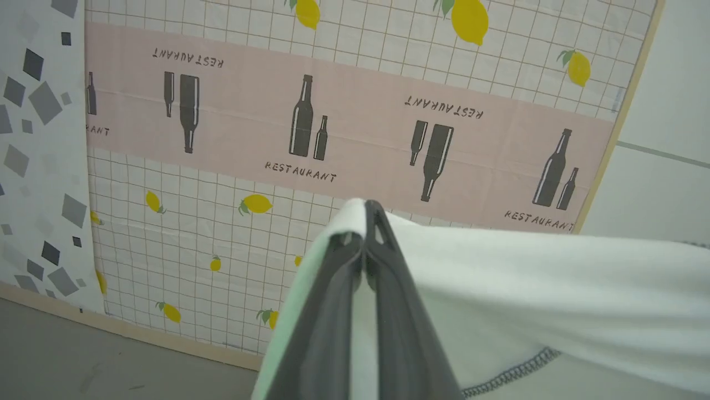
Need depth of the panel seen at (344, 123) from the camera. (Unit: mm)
~629 mm

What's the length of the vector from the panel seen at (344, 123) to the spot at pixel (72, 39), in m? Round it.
~0.69 m

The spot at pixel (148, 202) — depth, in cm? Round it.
~71 cm

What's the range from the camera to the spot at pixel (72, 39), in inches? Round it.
~24 in

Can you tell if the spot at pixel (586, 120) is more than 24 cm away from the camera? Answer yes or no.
Yes

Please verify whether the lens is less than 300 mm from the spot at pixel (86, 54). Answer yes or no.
No

